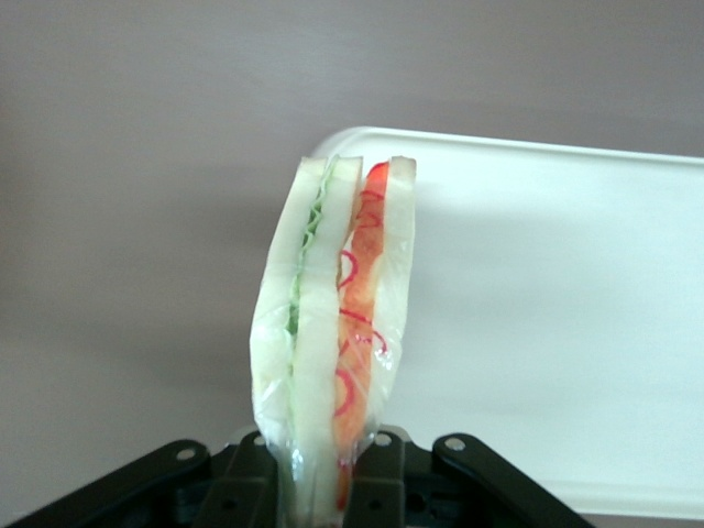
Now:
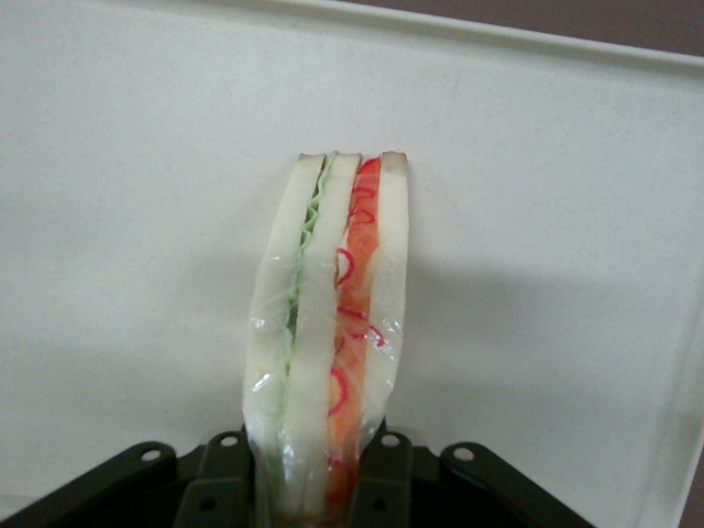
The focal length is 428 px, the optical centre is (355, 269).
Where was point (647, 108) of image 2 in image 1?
out of view
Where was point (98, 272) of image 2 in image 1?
[428, 326]
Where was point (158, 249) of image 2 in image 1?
[471, 309]
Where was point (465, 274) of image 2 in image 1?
[677, 315]
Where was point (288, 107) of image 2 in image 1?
[570, 212]
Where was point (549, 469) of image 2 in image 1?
out of view
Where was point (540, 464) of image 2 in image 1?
out of view
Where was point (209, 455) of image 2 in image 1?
on the gripper
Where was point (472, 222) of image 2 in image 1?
[686, 281]
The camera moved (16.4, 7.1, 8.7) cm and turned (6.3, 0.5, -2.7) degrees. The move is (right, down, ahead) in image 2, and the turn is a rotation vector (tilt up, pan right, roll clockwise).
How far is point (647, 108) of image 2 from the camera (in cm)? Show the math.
In image 1: out of view, so can't triangulate
Depth ≈ 18.6 cm
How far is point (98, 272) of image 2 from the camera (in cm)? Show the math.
In image 1: (428, 326)
Lens distortion: small
With the camera's turn undone = (428, 326) rotated by (-6.3, -0.5, 2.7) degrees = (422, 378)
Shift in x = 422 - 98 = 324 px
Pixels from centre = 422 - 355 = 67 px
Depth = (focal length * move right - pixels from centre * move ahead) / shift = (428 * 16.4 - 67 * 8.7) / 324 = (7019.2 - 582.9) / 324 = 6436.3 / 324 = 19.9 cm
